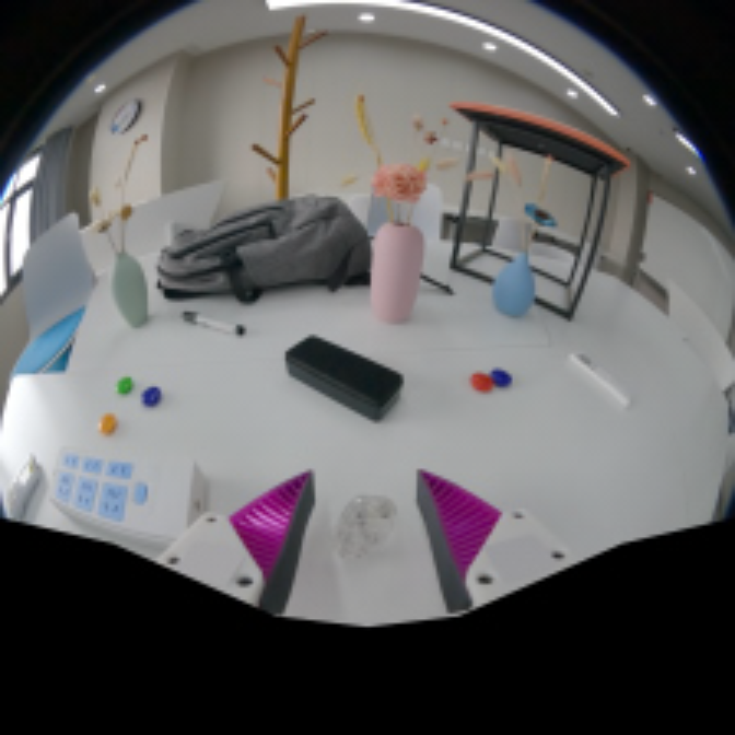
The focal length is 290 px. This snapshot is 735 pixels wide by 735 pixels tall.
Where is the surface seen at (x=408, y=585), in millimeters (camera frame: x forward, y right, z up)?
(166, 30, -164)

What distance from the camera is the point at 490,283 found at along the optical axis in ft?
2.174

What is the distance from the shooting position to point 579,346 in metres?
0.472

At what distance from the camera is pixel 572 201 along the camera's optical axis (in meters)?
2.361

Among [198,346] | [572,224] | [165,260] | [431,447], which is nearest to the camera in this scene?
[431,447]

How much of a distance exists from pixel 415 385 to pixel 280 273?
12.58 inches

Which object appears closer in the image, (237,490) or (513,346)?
(237,490)

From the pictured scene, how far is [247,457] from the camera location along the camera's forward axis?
246 millimetres

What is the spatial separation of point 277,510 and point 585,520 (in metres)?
0.294

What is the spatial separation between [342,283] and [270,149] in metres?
2.218

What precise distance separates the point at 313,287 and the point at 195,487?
1.475 ft

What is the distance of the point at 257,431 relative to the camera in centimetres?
27.2

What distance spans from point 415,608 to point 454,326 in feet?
1.385

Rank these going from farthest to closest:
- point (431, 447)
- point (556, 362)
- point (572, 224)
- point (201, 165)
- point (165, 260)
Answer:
point (572, 224), point (201, 165), point (165, 260), point (556, 362), point (431, 447)

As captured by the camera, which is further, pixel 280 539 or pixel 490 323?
pixel 490 323

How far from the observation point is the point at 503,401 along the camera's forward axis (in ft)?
1.095

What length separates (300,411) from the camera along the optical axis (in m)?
0.299

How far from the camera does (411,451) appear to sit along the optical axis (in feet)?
0.888

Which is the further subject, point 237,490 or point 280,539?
point 237,490

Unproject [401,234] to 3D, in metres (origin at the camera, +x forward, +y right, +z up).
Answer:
(0.370, 0.047, 0.184)

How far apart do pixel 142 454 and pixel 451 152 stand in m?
2.926

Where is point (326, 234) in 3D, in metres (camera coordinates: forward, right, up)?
(0.485, -0.076, 0.242)

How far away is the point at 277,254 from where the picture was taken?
46.1 centimetres
